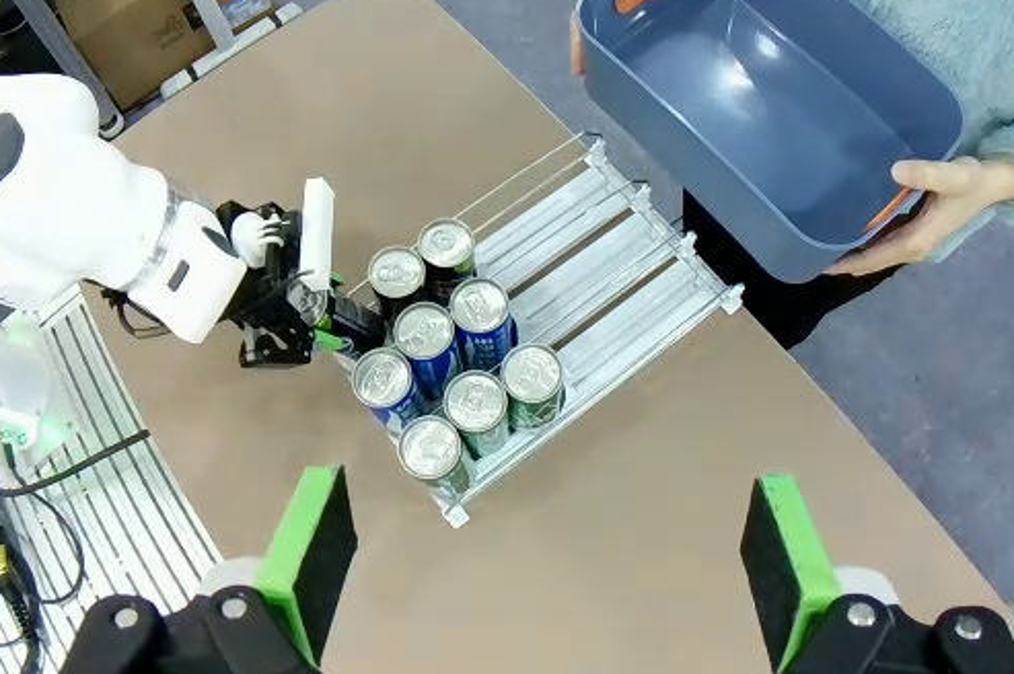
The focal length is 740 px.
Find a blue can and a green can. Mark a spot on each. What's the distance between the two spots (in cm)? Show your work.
Blue can: pixel (480, 305), depth ≈ 63.2 cm
Green can: pixel (529, 372), depth ≈ 60.6 cm
Offset across the image ≈ 7.0 cm
Depth offset = 63.2 - 60.6 = 2.6 cm
Distance = sqrt(offset across the image^2 + depth offset^2) = sqrt(7.0^2 + 2.6^2) = 7.5 cm
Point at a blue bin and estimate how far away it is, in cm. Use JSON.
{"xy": [768, 91], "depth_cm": 62.4}
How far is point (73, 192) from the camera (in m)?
0.388
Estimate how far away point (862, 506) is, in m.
0.688
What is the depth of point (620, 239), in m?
0.805
